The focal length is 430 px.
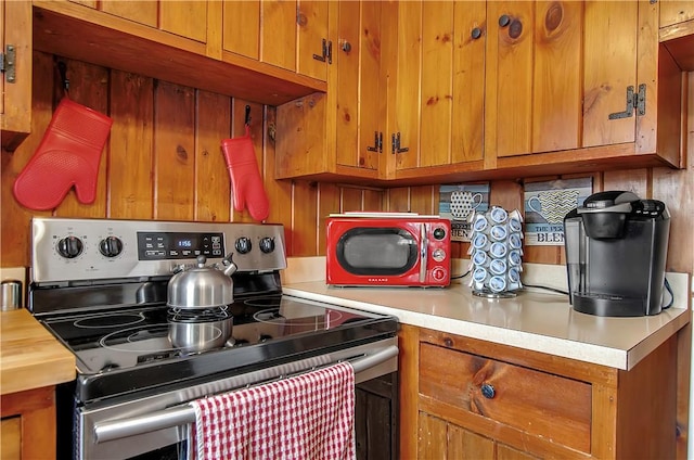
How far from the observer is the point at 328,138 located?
1.47 m

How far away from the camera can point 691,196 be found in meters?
1.23

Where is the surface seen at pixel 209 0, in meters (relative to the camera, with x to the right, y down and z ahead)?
(-0.37, -0.62, 1.17)

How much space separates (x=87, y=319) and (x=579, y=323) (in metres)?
1.20

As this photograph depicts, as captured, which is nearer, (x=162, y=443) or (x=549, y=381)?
(x=162, y=443)

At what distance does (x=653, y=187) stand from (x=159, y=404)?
142cm

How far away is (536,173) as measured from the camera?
1.42 meters

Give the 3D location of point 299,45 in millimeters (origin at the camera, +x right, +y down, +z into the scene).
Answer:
(-151, -592, 1376)

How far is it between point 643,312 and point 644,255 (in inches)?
5.7

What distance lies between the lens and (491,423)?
0.97m

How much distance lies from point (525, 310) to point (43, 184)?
1.33 metres

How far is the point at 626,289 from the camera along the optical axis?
110cm

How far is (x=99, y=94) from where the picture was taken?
1.25m

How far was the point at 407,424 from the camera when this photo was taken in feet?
3.72

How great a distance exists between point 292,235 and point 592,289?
1.03 m

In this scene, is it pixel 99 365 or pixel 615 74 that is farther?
pixel 615 74

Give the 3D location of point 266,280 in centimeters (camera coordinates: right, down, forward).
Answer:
(-29, 18, 152)

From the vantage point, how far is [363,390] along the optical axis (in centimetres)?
106

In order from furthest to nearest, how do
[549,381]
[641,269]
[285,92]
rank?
[285,92]
[641,269]
[549,381]

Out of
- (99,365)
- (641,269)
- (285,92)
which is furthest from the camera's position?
(285,92)

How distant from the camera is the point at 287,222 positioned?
1665 millimetres

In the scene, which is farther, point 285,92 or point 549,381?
point 285,92

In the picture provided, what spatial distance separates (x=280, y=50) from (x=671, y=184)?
48.7 inches
